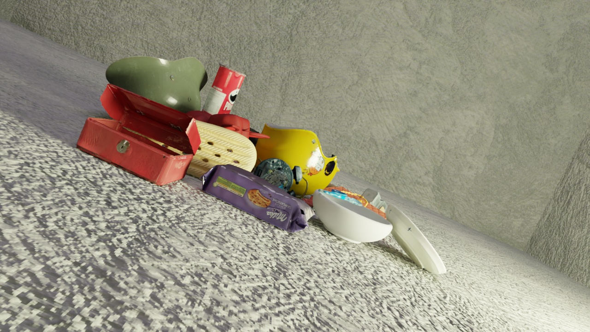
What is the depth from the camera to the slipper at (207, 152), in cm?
84.3
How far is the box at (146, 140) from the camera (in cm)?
71.0
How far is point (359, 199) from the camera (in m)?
1.069
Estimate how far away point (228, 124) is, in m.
0.905
